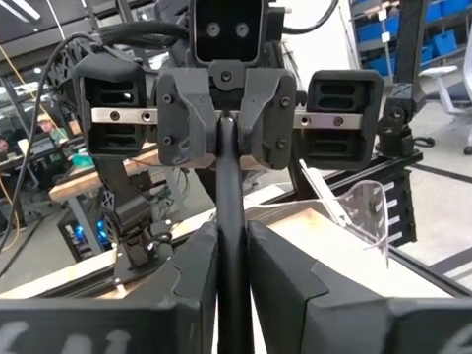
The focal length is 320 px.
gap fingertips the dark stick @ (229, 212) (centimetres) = 0.9
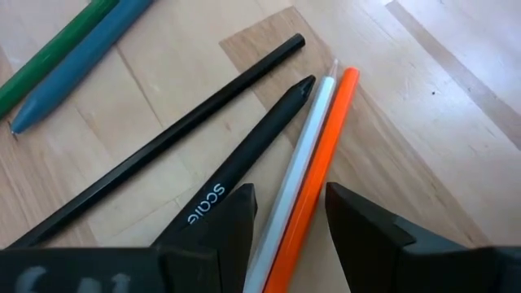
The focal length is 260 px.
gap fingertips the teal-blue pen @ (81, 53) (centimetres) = 10.5
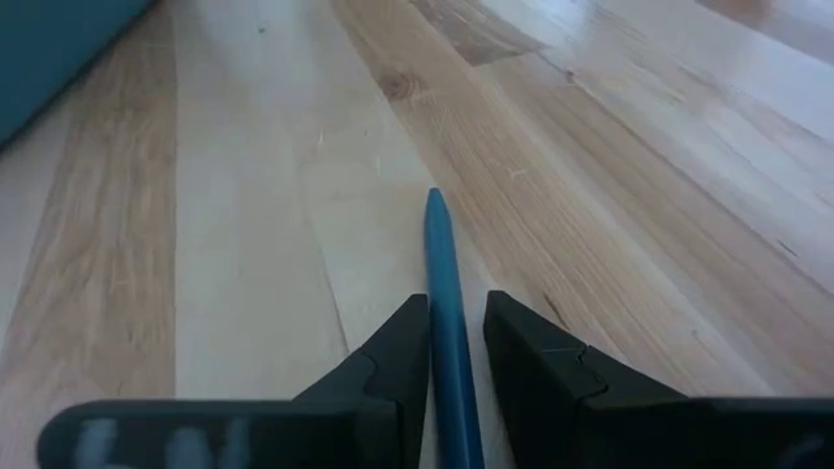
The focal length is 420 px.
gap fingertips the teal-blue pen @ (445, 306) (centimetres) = 3.1
